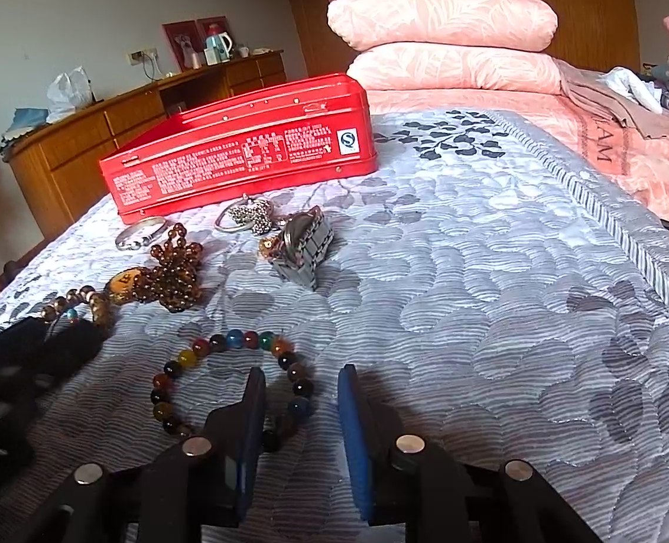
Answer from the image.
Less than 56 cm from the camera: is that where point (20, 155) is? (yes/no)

No.

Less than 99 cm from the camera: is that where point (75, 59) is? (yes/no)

No.

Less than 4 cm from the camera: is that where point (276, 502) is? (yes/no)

No.

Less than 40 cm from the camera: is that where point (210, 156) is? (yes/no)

Yes.

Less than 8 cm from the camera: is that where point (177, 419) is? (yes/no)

No.

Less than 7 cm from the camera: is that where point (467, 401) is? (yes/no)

No.

